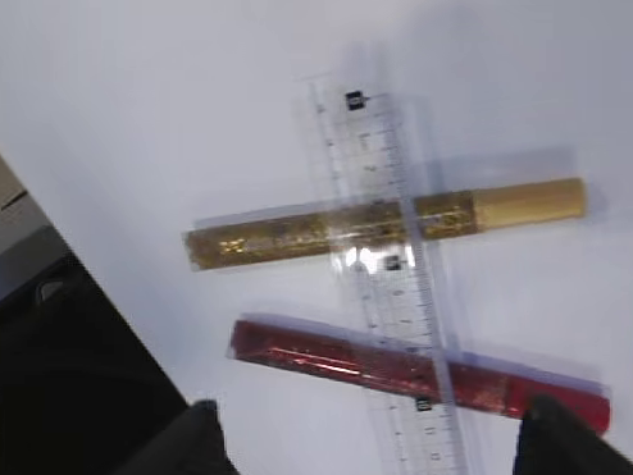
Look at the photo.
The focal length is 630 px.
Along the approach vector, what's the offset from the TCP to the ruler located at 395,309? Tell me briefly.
It's 0.086 m.
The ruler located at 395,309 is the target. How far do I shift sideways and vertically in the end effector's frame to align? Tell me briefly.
It's 0.011 m to the right and 0.021 m down.
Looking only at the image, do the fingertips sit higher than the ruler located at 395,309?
No.
